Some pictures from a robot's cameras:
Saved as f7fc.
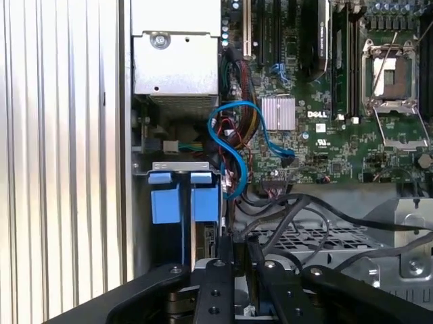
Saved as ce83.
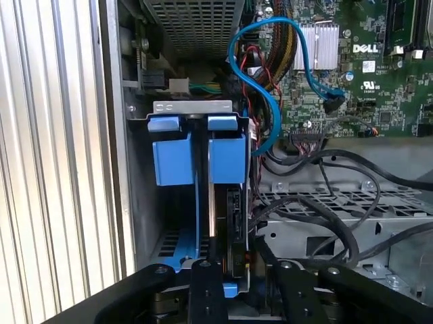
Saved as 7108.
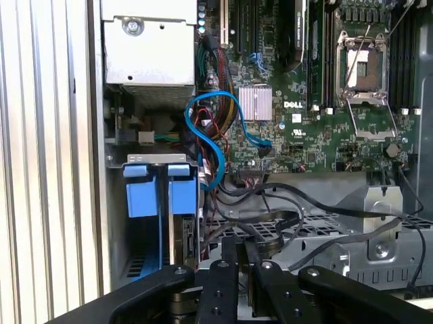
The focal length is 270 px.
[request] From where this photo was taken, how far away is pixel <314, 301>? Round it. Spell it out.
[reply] four inches
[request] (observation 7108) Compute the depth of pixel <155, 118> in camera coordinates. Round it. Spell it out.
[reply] thirteen inches
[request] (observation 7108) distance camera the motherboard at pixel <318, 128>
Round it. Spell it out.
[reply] fourteen inches
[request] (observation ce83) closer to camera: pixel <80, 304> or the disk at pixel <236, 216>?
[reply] pixel <80, 304>
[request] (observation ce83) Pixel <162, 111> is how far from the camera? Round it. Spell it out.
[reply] six inches
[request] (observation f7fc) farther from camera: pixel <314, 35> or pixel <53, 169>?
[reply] pixel <53, 169>
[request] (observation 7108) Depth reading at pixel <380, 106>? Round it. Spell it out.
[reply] fifteen inches
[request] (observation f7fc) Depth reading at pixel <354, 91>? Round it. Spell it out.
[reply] thirteen inches
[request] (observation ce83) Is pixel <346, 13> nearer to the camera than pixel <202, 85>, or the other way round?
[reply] pixel <202, 85>
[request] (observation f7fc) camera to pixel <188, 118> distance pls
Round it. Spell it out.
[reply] twelve inches
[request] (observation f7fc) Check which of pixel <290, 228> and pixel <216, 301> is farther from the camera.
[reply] pixel <290, 228>
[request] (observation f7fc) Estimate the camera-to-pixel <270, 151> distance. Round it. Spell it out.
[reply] fourteen inches
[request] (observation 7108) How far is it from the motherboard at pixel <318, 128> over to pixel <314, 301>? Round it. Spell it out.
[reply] twelve inches
